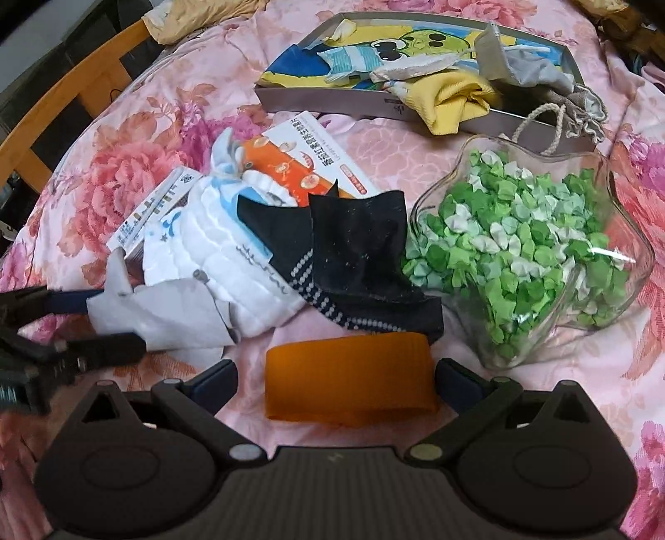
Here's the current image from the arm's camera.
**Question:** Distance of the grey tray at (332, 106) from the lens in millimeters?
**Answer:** 270mm

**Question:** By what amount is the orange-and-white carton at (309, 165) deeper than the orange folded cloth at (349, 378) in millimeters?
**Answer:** 75mm

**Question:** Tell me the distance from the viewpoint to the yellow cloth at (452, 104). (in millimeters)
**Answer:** 193mm

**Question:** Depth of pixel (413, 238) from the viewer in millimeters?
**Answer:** 166mm

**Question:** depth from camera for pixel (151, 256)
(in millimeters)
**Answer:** 190mm

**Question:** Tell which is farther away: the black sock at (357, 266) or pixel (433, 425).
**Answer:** The black sock at (357, 266)

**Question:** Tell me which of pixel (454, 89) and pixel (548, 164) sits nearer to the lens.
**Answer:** Pixel (548, 164)

